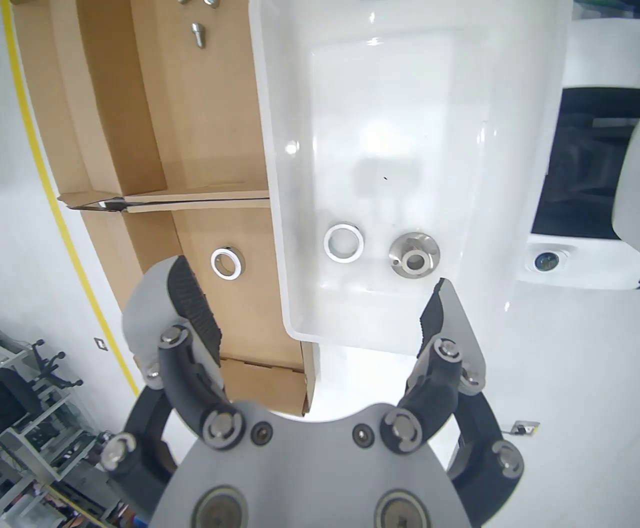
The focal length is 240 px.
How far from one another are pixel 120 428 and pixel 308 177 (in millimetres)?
3743

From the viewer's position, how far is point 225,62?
25.3 cm

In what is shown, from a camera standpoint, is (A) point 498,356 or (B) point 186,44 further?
(A) point 498,356

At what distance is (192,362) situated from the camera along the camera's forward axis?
0.075 metres

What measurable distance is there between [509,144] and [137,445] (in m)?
0.330

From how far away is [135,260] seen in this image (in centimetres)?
33.5

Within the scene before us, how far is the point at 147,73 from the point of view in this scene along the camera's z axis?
0.921ft

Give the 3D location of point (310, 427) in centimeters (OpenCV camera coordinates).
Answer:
(0.0, 4.1, 5.9)

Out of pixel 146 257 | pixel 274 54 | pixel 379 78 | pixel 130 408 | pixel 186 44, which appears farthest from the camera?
pixel 130 408

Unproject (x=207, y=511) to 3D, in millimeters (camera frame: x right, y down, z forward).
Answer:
(-22, 51, 46)

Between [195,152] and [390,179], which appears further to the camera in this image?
[195,152]

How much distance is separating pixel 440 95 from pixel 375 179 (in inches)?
3.77

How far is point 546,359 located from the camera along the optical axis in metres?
0.953

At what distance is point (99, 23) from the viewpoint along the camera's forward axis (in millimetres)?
229

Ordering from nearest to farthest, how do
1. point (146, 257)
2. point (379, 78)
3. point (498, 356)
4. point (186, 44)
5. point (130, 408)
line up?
point (379, 78) < point (186, 44) < point (146, 257) < point (498, 356) < point (130, 408)

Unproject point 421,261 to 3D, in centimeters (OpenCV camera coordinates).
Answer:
(12.2, -0.7, 26.6)

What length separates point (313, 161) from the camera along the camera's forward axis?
27.2cm

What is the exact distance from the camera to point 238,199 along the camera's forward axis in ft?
0.801

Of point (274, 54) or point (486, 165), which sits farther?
point (486, 165)

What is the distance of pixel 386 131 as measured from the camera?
0.242 meters

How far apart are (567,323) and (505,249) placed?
112.3 centimetres

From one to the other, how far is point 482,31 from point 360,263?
0.825ft
